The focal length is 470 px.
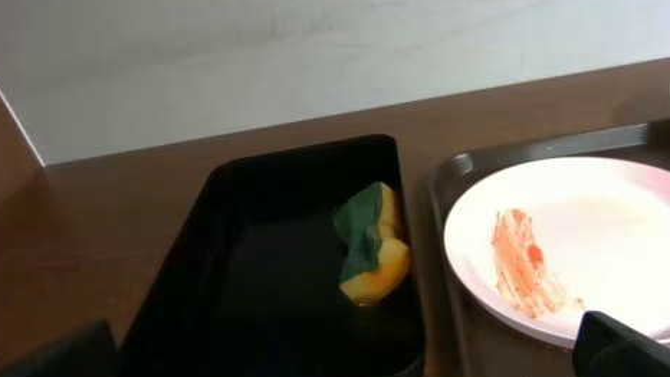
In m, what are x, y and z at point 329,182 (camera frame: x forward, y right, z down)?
(0.470, -0.004, -0.007)

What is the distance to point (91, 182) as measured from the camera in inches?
24.58

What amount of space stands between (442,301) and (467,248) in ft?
0.147

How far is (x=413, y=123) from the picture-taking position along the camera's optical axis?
0.553 meters

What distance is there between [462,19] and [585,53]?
16.0 cm

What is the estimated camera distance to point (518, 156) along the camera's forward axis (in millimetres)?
428

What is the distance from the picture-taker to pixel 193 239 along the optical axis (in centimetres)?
39.2

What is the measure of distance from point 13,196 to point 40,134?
10.2 cm

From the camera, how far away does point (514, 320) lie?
0.269m

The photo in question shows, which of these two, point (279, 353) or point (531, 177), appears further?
point (531, 177)

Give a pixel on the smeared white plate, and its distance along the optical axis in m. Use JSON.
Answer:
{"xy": [608, 246], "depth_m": 0.315}

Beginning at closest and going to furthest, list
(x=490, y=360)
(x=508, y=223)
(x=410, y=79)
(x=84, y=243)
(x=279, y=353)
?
(x=490, y=360) < (x=279, y=353) < (x=508, y=223) < (x=84, y=243) < (x=410, y=79)

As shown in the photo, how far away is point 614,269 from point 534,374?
0.322 feet

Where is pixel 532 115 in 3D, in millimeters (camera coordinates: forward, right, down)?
(499, 216, -79)

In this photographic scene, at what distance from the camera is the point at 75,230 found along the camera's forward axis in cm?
52.2

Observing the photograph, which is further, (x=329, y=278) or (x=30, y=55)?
(x=30, y=55)

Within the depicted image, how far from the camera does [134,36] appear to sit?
1.965ft

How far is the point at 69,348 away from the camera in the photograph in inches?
3.25
